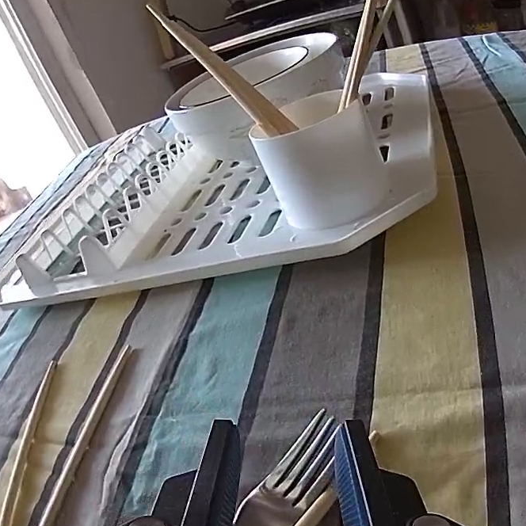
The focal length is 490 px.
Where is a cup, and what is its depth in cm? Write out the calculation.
Location: (328, 173)
Edges: (270, 181), (375, 142)
Apparent size = √((375 - 270)² + (181 - 142)²) = 112 px
Actual size ≈ 6.2 cm
Distance = focal length × actual size / apparent size = 490 × 6.2 / 112 = 27.1 cm
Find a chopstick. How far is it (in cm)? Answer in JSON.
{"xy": [253, 101], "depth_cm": 27.6}
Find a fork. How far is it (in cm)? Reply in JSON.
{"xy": [293, 499], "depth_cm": 17.1}
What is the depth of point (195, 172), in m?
0.432
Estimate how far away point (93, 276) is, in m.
0.343
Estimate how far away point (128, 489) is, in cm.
19.9
